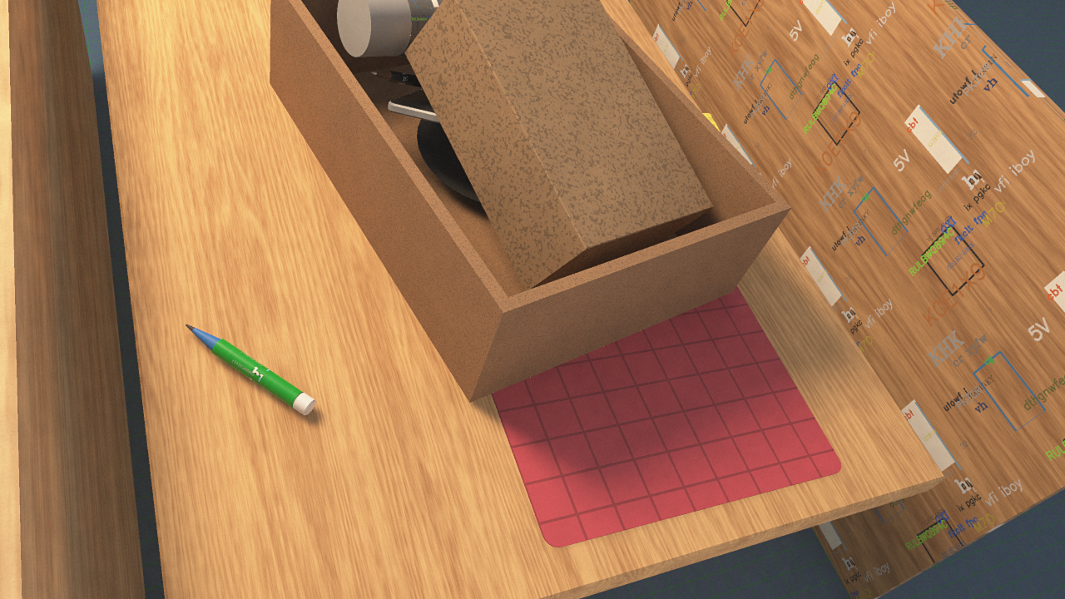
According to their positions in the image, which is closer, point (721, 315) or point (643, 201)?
point (643, 201)

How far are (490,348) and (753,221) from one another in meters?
0.26

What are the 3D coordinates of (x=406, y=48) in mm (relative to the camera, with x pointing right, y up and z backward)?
(-112, 223, -736)

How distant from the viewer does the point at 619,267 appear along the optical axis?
0.62 meters

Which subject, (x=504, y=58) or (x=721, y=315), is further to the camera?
(x=721, y=315)

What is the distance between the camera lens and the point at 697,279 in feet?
2.38

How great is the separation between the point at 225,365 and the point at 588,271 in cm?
28.1

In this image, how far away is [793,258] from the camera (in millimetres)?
862

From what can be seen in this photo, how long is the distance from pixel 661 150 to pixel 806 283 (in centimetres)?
22.6

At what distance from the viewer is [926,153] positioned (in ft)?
3.63

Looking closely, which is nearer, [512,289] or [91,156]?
[512,289]

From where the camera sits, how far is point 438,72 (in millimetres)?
700

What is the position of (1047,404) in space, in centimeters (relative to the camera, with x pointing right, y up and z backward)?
(62.0, -12.7, -99.8)

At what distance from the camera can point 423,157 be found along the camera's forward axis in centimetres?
78.3

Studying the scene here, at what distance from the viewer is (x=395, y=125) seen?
0.83m

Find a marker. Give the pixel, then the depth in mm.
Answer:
[256,372], 611 mm

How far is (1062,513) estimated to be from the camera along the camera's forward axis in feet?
5.14

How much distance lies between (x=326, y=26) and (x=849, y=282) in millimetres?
857
